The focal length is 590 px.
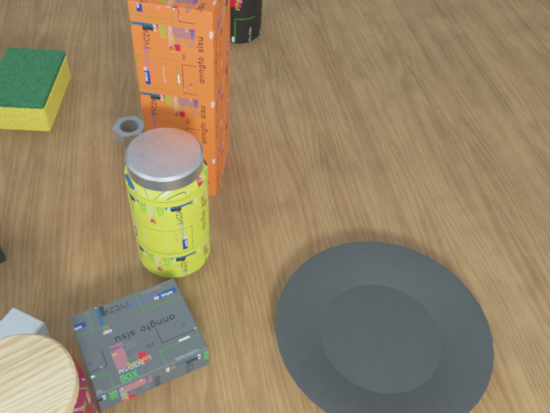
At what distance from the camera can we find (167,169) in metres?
0.452

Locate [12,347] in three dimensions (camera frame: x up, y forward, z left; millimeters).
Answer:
(-88, 372, 164)

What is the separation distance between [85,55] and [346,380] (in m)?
0.528

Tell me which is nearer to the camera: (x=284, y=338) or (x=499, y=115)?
(x=284, y=338)

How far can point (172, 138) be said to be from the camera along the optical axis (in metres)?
0.475

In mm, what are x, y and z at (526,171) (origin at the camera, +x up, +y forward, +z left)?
(39, 667, -283)

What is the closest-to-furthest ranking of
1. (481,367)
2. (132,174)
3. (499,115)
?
1. (132,174)
2. (481,367)
3. (499,115)

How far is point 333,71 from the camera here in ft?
2.522

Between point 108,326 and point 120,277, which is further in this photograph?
point 120,277

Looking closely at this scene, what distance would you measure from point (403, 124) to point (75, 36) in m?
0.443

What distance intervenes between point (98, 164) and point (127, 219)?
86 millimetres

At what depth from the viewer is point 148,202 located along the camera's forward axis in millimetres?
462

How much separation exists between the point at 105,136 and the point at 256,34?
261 millimetres

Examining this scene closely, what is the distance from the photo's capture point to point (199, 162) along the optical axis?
18.12 inches

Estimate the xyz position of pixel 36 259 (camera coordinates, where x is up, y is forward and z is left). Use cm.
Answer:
(-4.9, 54.8, 22.0)

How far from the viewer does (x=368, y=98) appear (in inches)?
28.99

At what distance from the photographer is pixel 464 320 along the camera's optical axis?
518 mm

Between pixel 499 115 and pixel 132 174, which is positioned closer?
pixel 132 174

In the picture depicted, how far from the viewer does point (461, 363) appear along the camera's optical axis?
0.492 metres

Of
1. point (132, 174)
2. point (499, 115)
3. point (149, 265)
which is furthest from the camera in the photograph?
point (499, 115)

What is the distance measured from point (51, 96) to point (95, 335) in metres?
0.312

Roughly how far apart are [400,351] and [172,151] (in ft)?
0.829

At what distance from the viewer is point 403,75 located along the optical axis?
773mm
